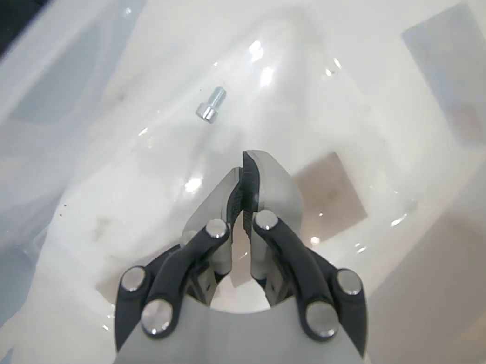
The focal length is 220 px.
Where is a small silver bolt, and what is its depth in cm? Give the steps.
Pixel: (211, 104)
Endpoints: (203, 119), (222, 88)
Size in pixels = √((222 - 203)² + (119 - 88)²) = 36 px
Physical size ≈ 2.3 cm
Distance = focal length × physical size / size in pixels = 220 × 2.3 / 36 = 14.1 cm
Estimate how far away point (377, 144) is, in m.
0.152
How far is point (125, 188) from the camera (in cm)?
15.4
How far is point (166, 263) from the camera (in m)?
0.068
